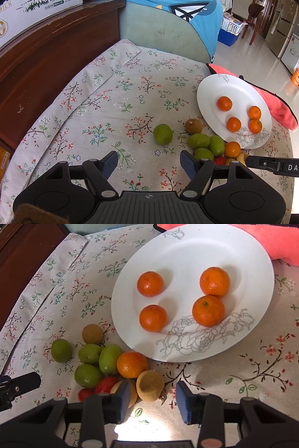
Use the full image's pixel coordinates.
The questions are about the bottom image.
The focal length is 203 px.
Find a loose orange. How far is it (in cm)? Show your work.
Location: (132, 365)
Endpoints: (116, 365), (148, 365)
Size in the image = 148 − 116 = 32 px
True size ≈ 3.2 cm
Distance from the camera = focal length × true size / size in the image = 203 × 3.2 / 32 = 20.3 cm
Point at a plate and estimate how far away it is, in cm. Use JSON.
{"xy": [249, 244], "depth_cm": 20.5}
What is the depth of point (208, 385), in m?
0.18
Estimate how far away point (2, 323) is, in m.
0.36
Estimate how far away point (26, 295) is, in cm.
37.8
